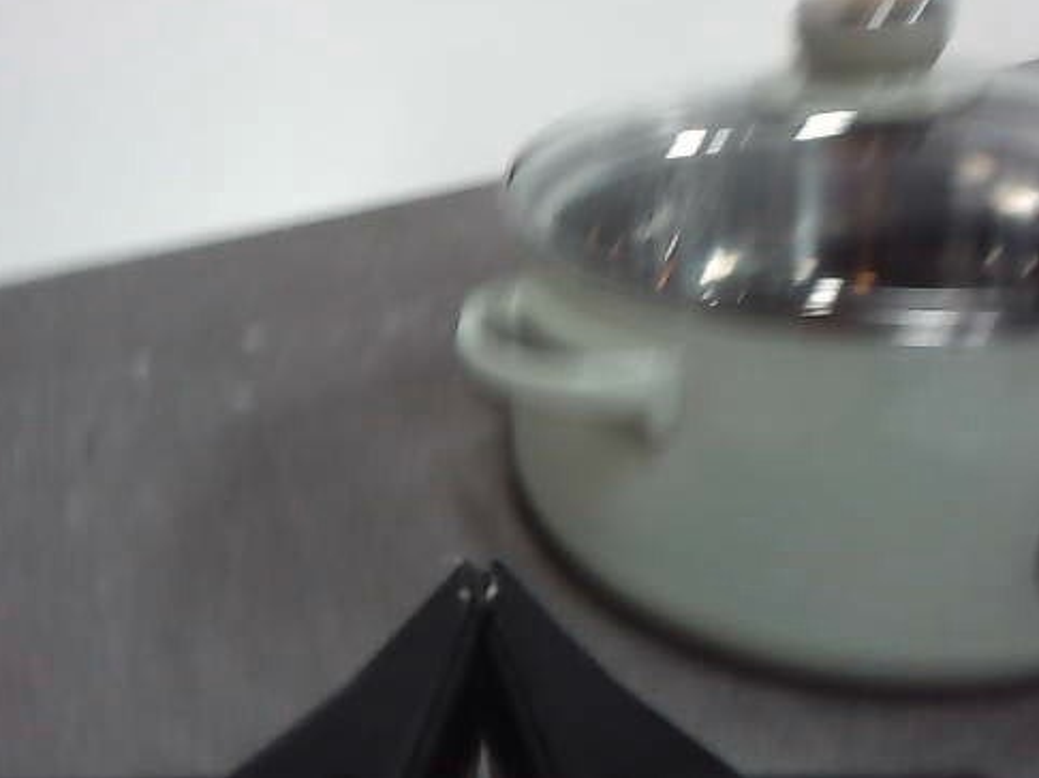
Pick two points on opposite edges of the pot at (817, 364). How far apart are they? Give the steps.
Actual size ≈ 20.1 cm
Opposite edges: (802, 1), (802, 670)
Apparent size = 670 - 1 = 669 px
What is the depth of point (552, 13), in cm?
75.6
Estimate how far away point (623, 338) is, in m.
0.27
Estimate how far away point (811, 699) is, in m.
0.30
